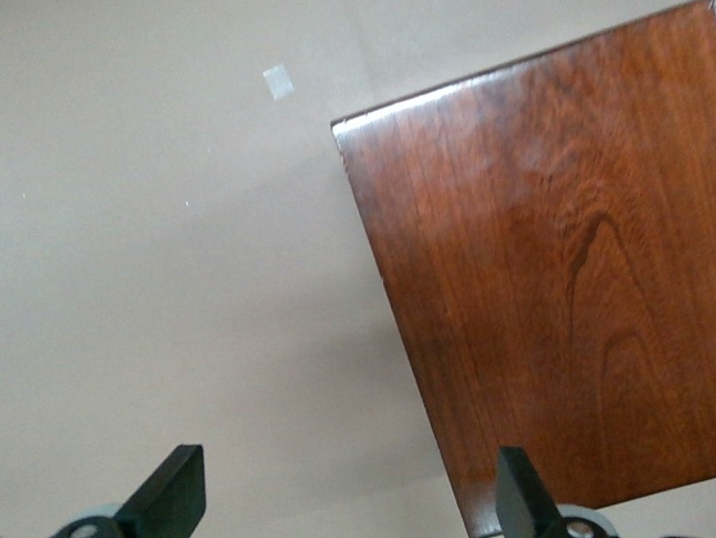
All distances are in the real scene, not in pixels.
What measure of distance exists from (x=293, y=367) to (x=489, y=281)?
1.053 ft

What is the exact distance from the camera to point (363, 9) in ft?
1.660

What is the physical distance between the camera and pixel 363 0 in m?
0.504

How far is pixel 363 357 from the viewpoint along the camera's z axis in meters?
0.588

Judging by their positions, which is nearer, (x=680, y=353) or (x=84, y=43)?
(x=680, y=353)

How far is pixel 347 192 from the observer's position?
21.57 inches

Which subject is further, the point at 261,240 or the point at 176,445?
the point at 176,445

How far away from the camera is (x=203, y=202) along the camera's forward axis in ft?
1.840

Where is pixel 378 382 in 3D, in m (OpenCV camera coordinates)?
(0.025, 0.136, 0.594)

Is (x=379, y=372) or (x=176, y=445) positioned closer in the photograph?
(x=379, y=372)

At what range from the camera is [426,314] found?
1.159 ft

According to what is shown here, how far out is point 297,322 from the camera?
58.4 centimetres

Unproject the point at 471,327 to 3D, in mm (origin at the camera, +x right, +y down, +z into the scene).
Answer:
(81, 42, 353)

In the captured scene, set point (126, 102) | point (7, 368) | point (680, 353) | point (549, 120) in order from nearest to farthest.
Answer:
point (549, 120)
point (680, 353)
point (126, 102)
point (7, 368)

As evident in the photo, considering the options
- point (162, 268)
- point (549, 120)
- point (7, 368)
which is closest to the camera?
point (549, 120)

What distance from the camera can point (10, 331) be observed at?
610 millimetres

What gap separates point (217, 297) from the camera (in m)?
0.584

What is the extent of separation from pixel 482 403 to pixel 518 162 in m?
0.176

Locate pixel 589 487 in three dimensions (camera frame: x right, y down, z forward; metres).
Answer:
(0.180, 0.170, 0.376)

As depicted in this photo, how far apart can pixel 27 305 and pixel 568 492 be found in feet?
2.003

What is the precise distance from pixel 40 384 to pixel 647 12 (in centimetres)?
80.1

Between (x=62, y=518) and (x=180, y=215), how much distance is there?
17.20 inches

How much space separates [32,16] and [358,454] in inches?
23.68
